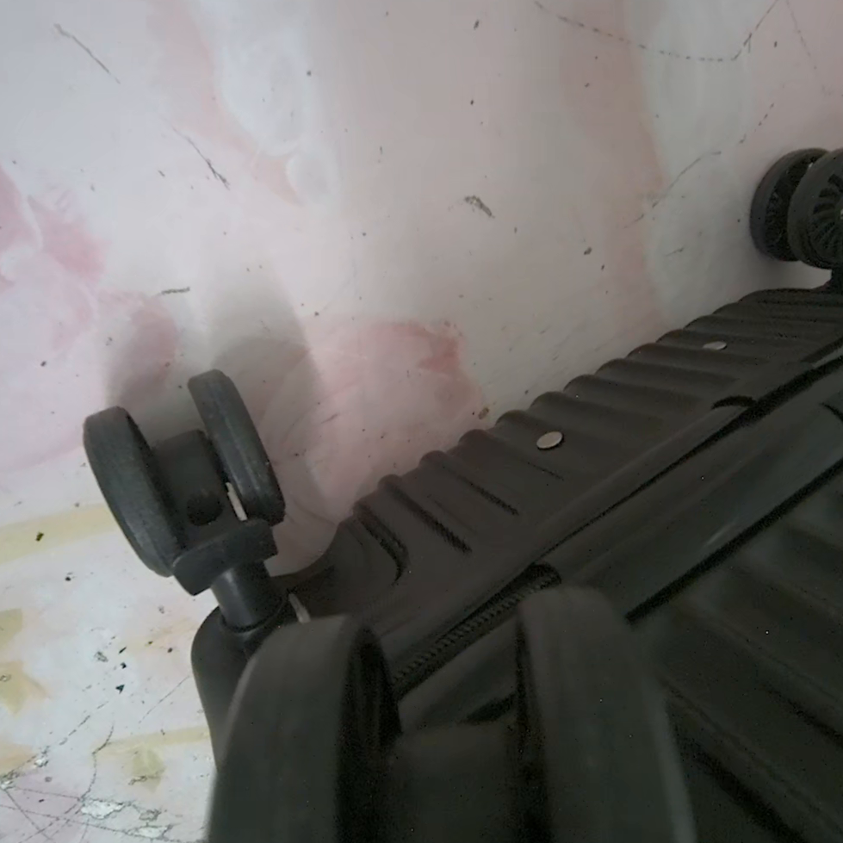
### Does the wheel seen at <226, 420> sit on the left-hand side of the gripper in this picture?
Yes

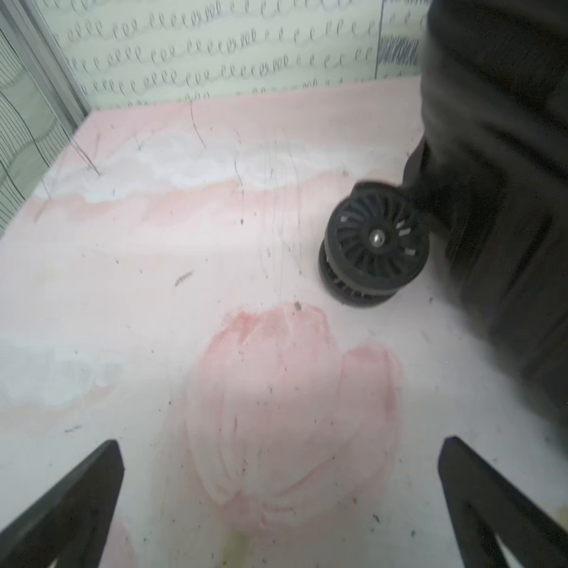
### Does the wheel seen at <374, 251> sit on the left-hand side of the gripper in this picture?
No

